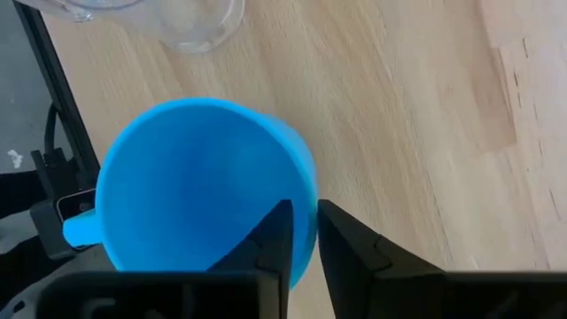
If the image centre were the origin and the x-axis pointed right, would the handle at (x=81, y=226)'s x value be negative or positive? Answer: Negative.
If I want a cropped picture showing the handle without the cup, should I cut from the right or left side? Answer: Right.
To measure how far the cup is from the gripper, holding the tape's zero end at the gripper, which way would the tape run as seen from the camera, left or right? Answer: Left.
